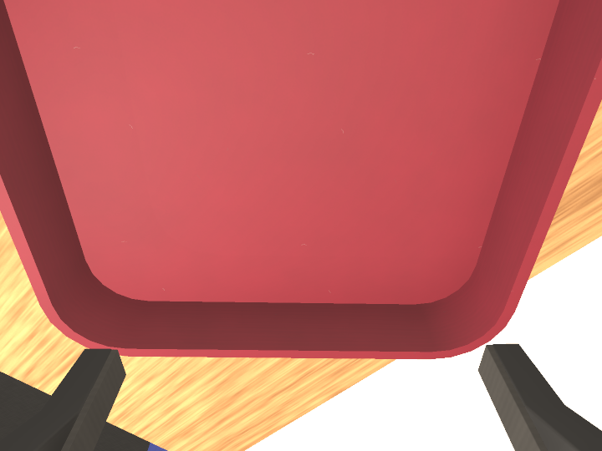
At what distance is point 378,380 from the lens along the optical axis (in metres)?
0.340

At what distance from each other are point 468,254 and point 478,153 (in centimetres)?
7.1

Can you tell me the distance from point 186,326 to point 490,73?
0.762 ft

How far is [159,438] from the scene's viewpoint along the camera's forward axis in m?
0.381

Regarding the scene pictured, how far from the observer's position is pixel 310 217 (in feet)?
0.828

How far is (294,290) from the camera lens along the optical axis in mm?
283

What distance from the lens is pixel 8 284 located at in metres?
0.282

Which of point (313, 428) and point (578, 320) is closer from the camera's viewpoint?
point (578, 320)

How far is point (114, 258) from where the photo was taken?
26.7cm

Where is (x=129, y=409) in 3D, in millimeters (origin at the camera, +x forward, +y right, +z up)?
(357, -151, -162)

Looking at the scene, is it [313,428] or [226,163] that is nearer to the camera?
[226,163]

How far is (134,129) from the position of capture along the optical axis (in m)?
0.222

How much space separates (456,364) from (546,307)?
0.082 meters

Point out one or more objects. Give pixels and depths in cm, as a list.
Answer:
- tray (289,168): 23.5 cm

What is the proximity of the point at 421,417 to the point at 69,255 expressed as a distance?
0.317 m

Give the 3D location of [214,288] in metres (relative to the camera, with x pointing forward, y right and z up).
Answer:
(0.282, -0.060, -0.044)

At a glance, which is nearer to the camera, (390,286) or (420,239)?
(420,239)

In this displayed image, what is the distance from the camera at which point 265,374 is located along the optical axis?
334 mm
